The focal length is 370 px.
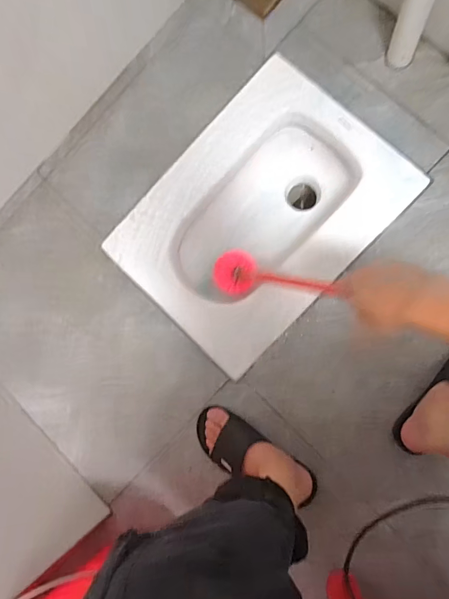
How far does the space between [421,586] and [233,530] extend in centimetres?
53.2

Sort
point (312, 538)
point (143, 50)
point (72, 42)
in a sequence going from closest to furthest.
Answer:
1. point (312, 538)
2. point (72, 42)
3. point (143, 50)

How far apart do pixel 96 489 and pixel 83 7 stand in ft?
3.03

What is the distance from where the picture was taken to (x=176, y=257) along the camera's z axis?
2.570 feet

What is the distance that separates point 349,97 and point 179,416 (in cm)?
72.8

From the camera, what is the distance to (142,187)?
0.84 m

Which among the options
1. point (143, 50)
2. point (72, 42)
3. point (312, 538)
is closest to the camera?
point (312, 538)

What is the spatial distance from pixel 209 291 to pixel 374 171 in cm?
42.2

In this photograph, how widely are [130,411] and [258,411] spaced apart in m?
0.26

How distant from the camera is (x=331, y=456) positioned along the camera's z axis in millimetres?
660

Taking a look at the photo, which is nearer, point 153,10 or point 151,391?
point 151,391

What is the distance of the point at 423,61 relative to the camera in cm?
71.8

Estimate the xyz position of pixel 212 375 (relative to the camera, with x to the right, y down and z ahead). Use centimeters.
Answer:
(-2.2, 15.3, 73.0)

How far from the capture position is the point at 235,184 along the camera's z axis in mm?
842

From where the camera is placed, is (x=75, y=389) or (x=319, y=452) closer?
(x=319, y=452)

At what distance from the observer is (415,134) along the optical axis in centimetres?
71.3

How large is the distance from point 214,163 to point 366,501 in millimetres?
723

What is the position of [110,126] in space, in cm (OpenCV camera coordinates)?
(-23.9, -36.4, 83.7)

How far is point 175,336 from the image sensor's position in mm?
749

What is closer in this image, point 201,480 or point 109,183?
point 201,480

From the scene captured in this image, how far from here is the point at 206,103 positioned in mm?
828

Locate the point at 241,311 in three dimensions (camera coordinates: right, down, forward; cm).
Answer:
(3.5, 2.6, 72.9)

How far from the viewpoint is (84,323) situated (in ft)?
2.62
